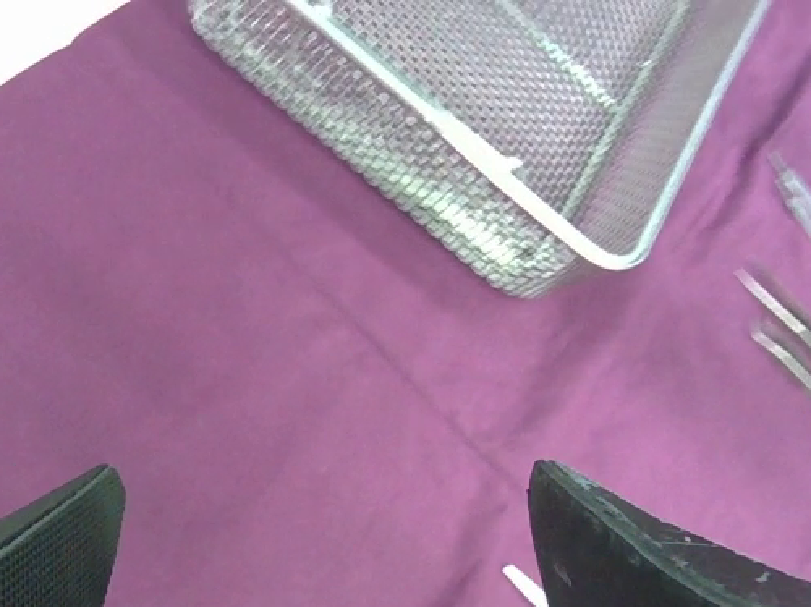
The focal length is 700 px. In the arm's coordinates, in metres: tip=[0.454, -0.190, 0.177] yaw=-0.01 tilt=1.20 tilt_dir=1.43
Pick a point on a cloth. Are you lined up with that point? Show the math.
Cloth: at (115, 284)
Where the gripper would land, going straight down: (207, 544)
Error right in the image ≈ -0.046 m
Error up in the image ≈ 0.107 m
Image right, in the arm's axes = (cos(yaw), sin(yaw)) = (cos(-0.01), sin(-0.01)) = (1.000, -0.010)
Image up, in the arm's axes = (-sin(yaw), cos(yaw)) = (0.010, 1.000)
Move = error right × image right + error up × image up = -0.046 × (1.000, -0.010) + 0.107 × (0.010, 1.000) = (-0.045, 0.107) m
New position = tip + move = (0.454, -0.190) + (-0.045, 0.107) = (0.409, -0.083) m
Length of the move = √((-0.045)² + 0.107²) = 0.116 m
Lined up (within 0.02 m)? 0.116 ≥ 0.02, so no
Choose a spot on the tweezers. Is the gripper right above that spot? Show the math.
Tweezers: at (760, 284)
Where the gripper would land, going straight down: (207, 544)
Error right in the image ≈ 0.347 m
Error up in the image ≈ 0.173 m
Image right, in the arm's axes = (cos(yaw), sin(yaw)) = (cos(-0.01), sin(-0.01)) = (1.000, -0.010)
Image up, in the arm's axes = (-sin(yaw), cos(yaw)) = (0.010, 1.000)
Move = error right × image right + error up × image up = 0.347 × (1.000, -0.010) + 0.173 × (0.010, 1.000) = (0.349, 0.170) m
New position = tip + move = (0.454, -0.190) + (0.349, 0.170) = (0.803, -0.020) m
Length of the move = √(0.349² + 0.170²) = 0.388 m
Lined up (within 0.02 m)? 0.388 ≥ 0.02, so no
